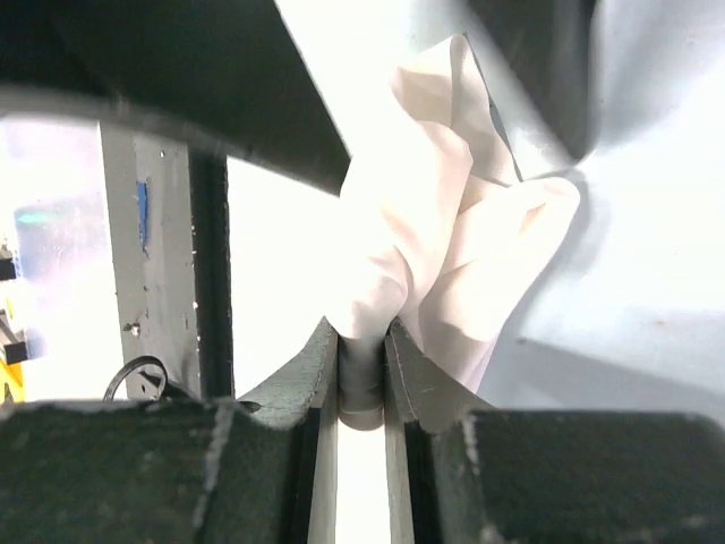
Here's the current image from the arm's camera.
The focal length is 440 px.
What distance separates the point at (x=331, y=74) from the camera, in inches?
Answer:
6 in.
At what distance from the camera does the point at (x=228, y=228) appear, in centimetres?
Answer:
23 cm.
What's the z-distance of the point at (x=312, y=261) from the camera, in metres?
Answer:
0.19 m.
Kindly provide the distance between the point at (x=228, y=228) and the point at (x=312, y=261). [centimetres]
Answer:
7 cm.
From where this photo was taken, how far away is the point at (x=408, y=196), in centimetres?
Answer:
12 cm.
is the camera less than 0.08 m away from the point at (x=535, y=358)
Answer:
Nope.
